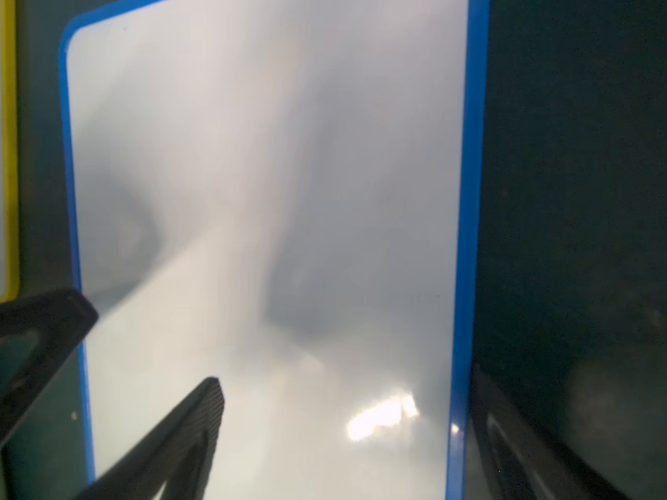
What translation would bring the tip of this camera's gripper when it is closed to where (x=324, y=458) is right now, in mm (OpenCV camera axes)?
(-5, 35, 24)

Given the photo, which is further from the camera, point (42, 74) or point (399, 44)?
point (42, 74)

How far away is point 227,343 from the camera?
0.132 metres

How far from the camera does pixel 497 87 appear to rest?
85 mm

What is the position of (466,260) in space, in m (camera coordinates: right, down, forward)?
(0.045, 0.003, 0.093)

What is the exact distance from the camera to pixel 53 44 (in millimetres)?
153

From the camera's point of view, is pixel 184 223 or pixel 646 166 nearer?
pixel 646 166

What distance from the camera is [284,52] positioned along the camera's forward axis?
0.348 ft

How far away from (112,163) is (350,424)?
16.5 centimetres

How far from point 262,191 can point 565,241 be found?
107mm

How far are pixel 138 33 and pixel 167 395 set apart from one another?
16.7cm

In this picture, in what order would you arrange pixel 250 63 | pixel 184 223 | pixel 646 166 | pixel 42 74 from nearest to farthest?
pixel 646 166 → pixel 250 63 → pixel 184 223 → pixel 42 74

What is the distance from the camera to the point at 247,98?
0.373 ft

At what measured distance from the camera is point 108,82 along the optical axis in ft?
0.459

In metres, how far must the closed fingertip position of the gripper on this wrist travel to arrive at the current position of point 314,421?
0.032

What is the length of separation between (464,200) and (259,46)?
9.6 cm

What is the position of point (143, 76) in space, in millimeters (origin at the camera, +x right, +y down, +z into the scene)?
(-91, -78, 131)

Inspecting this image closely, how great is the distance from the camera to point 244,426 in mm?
134

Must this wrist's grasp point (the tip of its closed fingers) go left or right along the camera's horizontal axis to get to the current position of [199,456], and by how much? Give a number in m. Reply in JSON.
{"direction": "left", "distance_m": 0.042}

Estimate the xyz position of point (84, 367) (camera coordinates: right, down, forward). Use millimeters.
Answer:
(-149, 65, 172)

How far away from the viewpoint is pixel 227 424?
13.8 cm

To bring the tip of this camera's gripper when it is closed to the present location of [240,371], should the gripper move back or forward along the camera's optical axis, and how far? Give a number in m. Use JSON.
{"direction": "forward", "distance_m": 0.034}

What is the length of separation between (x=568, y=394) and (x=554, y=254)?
4.1 cm

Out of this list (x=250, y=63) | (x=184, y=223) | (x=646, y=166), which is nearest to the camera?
(x=646, y=166)

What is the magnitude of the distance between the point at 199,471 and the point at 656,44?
16.9cm

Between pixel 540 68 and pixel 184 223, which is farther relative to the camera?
pixel 184 223

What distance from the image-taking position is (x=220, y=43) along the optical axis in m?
0.115
